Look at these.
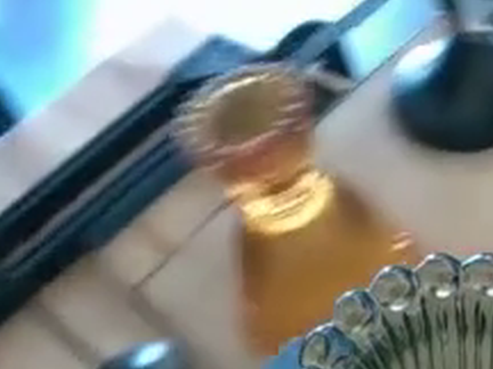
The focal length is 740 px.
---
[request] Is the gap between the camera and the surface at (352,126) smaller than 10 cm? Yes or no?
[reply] No
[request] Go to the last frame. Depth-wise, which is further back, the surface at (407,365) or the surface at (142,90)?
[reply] The surface at (142,90)
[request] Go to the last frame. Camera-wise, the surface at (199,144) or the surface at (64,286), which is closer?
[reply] The surface at (199,144)
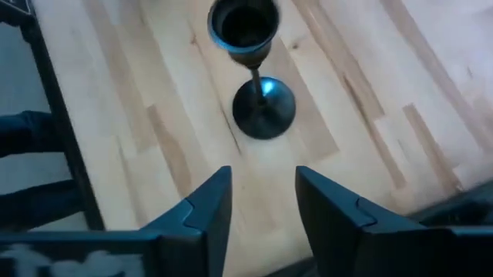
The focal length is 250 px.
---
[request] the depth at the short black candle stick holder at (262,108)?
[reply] 26.9 cm
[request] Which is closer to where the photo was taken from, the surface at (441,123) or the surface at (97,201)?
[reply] The surface at (441,123)
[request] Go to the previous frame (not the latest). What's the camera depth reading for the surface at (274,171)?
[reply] 22.6 cm
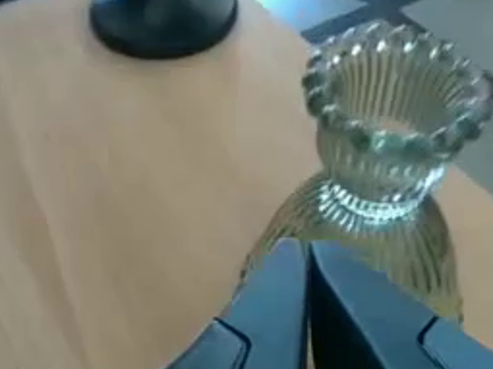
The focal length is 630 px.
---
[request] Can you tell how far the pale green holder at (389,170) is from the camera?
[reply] 12.9 cm
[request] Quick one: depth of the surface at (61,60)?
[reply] 27.3 cm
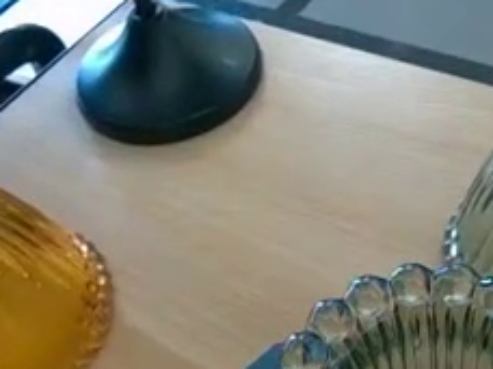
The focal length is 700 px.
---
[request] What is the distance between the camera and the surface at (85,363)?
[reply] 19.8 cm
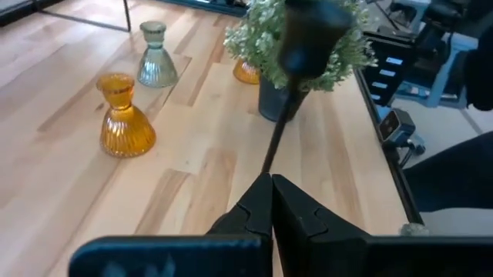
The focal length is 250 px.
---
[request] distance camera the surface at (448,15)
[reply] 65.0 cm
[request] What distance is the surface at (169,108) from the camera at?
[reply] 39.0 cm
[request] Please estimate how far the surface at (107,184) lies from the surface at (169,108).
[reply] 15.0 cm
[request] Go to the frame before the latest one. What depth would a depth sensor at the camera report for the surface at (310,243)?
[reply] 21.1 cm
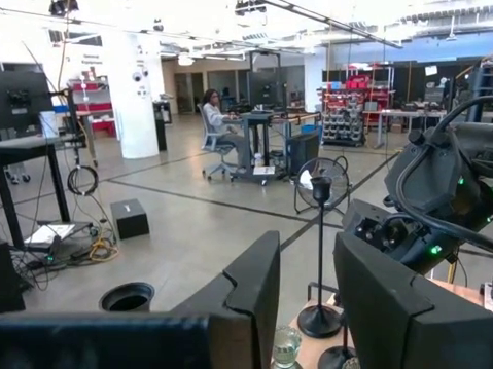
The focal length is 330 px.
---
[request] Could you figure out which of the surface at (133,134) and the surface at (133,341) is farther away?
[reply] The surface at (133,134)
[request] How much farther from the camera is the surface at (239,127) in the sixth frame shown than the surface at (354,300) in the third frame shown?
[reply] 421.7 cm
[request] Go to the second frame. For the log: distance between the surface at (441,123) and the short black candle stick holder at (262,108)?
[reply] 17.7 cm
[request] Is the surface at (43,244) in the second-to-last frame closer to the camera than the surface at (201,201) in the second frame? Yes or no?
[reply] No
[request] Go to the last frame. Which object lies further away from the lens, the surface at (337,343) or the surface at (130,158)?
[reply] The surface at (130,158)
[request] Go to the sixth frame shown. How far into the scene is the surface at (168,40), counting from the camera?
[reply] 550.7 cm
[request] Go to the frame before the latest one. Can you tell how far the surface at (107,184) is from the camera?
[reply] 28.4 cm
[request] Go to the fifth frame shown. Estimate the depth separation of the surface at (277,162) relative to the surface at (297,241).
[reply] 28.1 cm
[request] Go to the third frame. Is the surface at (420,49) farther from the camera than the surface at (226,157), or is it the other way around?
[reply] The surface at (226,157)
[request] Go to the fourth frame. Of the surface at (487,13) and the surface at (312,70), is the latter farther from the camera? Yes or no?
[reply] No
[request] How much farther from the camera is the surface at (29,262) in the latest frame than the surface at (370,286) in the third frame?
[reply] 253.8 cm
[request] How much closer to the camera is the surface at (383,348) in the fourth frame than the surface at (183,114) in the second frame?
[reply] 20.5 cm
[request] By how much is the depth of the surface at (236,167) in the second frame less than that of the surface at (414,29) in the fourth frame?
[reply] 156.3 cm
